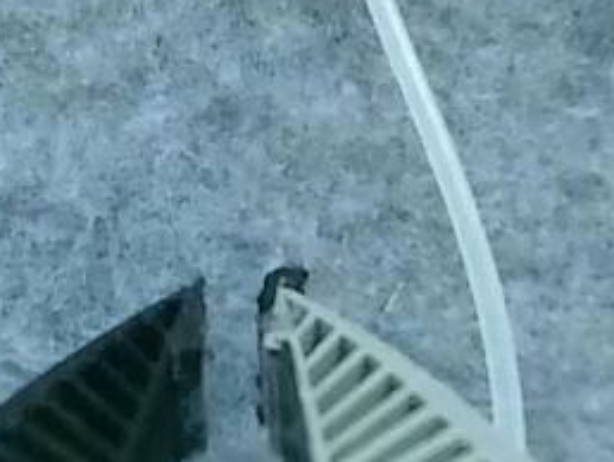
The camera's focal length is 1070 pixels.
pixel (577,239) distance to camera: 13.2 cm
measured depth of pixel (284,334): 12.3 cm
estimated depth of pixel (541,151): 13.2 cm
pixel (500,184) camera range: 13.3 cm
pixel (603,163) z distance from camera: 13.1 cm
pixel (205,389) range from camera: 13.8 cm
